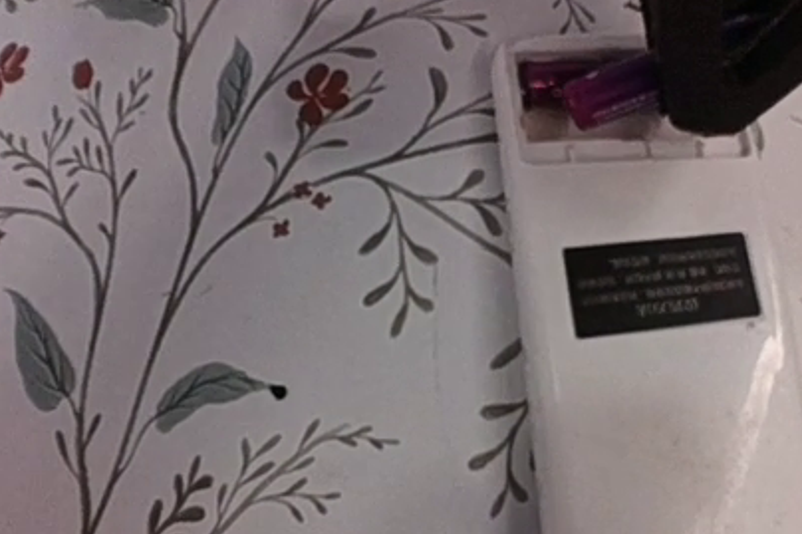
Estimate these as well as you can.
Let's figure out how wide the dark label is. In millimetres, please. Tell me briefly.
Around 16 mm, I'd say.
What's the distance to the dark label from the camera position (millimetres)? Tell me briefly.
The depth is 122 mm.
